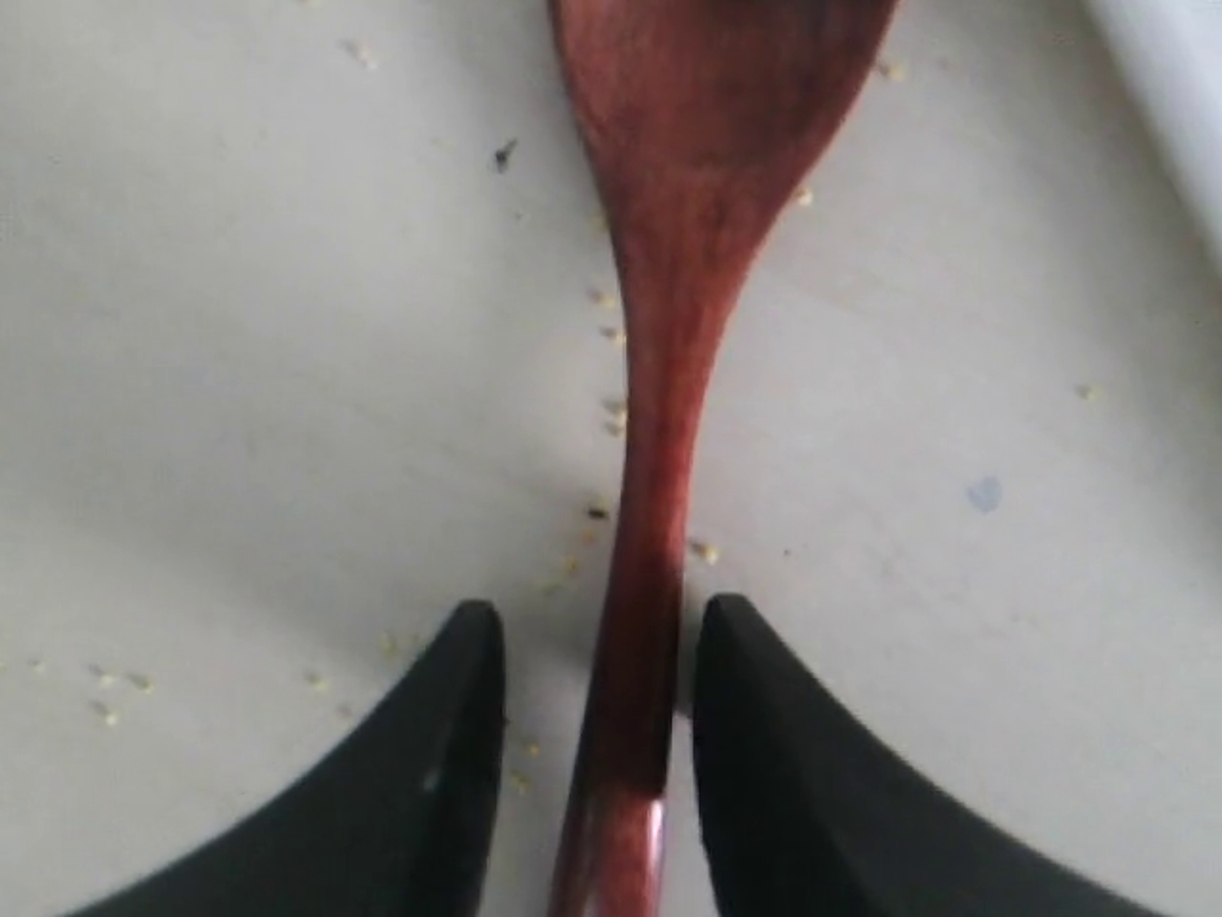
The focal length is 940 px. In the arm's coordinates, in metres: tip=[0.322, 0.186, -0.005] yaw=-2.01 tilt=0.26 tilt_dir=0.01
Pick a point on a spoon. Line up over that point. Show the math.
Spoon: pixel (674, 381)
Spot straight below the gripper: (601, 669)
Offset right in the picture: about 0.008 m
Offset up in the picture: about 0.037 m
Picture right, in the arm's axes = (cos(yaw), sin(yaw)) = (cos(-2.01), sin(-2.01)) = (-0.425, -0.905)
Picture up, in the arm's axes = (-sin(yaw), cos(yaw)) = (0.905, -0.425)
Move = offset right * picture right + offset up * picture up = 0.008 * (-0.425, -0.905) + 0.037 * (0.905, -0.425) = (0.030, -0.023) m
Target = tip + move = (0.322, 0.186) + (0.030, -0.023) = (0.352, 0.163) m
Length of the move = sqrt(0.030^2 + (-0.023)^2) = 0.038 m
Lined up to begin with (within 0.02 m)? 0.038 >= 0.02, so no
